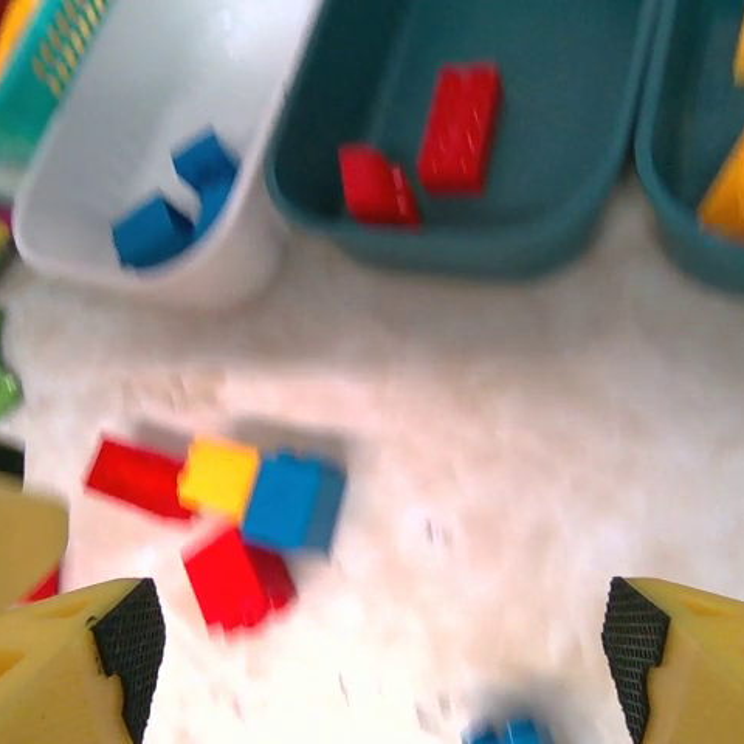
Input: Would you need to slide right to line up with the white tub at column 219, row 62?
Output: no
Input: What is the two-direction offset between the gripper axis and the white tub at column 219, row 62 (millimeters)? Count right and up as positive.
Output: (-113, 87)
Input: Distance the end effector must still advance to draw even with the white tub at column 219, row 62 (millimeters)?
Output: 411
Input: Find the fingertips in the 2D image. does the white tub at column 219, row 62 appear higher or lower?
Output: higher
